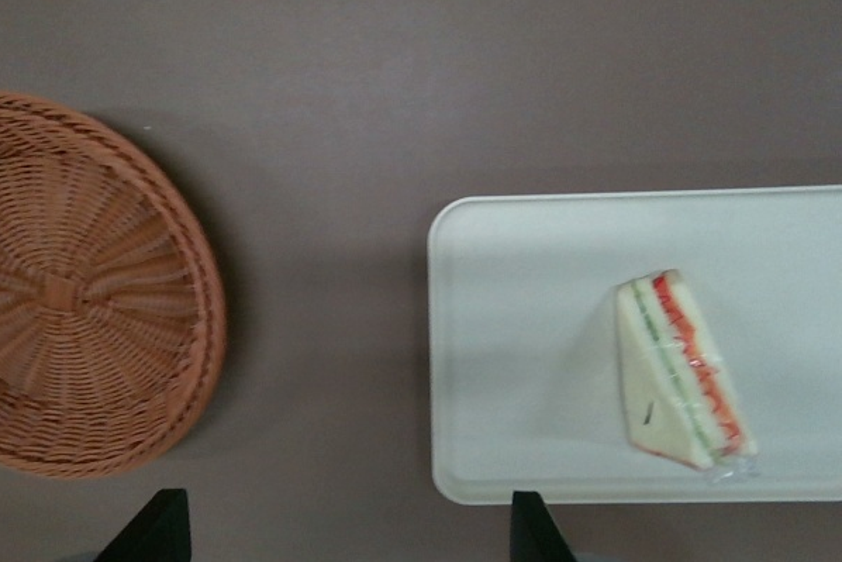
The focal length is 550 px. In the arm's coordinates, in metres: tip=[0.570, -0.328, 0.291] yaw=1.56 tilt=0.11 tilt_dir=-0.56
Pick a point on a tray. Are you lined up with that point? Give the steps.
Tray: at (531, 358)
Going straight down, the gripper lands at: (397, 296)
Error right in the picture ≈ 0.110 m
Error up in the picture ≈ -0.053 m
Picture right, in the arm's axes = (cos(yaw), sin(yaw)) = (cos(1.56), sin(1.56)) = (0.011, 1.000)
Picture up, in the arm's axes = (-sin(yaw), cos(yaw)) = (-1.000, 0.011)
Move = error right × picture right + error up × picture up = 0.110 × (0.011, 1.000) + (-0.053) × (-1.000, 0.011) = (0.054, 0.109) m
Goal = tip + move = (0.570, -0.328) + (0.054, 0.109) = (0.624, -0.219) m
Length of the move = √(0.054² + 0.109²) = 0.122 m
Lined up (within 0.02 m)? 0.122 ≥ 0.02, so no
